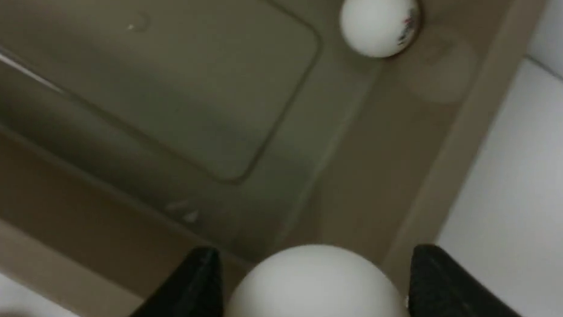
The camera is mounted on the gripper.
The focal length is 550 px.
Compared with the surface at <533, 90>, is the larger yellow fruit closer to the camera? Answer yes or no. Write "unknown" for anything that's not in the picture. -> unknown
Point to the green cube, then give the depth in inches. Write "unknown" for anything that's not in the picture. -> unknown
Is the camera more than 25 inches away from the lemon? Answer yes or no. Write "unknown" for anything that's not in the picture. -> unknown
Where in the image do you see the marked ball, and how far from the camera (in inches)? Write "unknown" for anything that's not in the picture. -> <379, 18>, 10.4 inches
